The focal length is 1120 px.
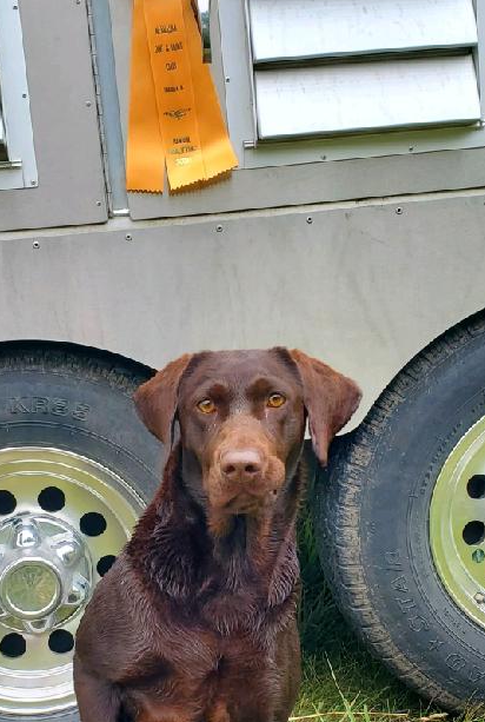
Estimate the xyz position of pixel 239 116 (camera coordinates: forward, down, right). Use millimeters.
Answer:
(2897, -623, -8)

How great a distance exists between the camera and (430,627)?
317cm

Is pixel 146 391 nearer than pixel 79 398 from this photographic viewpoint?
Yes

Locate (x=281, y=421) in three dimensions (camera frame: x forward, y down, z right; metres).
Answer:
(2.37, 0.13, 0.08)

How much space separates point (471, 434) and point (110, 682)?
1.31 meters

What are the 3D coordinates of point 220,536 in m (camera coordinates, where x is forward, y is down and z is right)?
(2.39, 0.38, -0.05)

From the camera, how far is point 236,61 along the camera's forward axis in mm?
2881

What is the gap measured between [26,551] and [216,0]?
4.93 feet

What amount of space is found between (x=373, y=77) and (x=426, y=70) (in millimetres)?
145

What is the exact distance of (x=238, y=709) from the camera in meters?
2.36

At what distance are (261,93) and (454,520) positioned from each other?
1305 millimetres

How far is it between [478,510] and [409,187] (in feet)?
3.11

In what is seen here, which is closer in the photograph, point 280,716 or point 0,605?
point 280,716

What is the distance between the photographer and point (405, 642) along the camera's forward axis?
3.17 meters

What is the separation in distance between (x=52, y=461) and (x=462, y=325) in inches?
47.2

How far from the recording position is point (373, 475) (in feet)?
10.2

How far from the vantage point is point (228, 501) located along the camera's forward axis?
7.35 ft

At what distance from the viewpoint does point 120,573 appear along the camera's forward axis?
98.3 inches

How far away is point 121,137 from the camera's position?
9.52 ft

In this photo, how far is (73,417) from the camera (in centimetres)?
300

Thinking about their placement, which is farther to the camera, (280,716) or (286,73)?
(286,73)
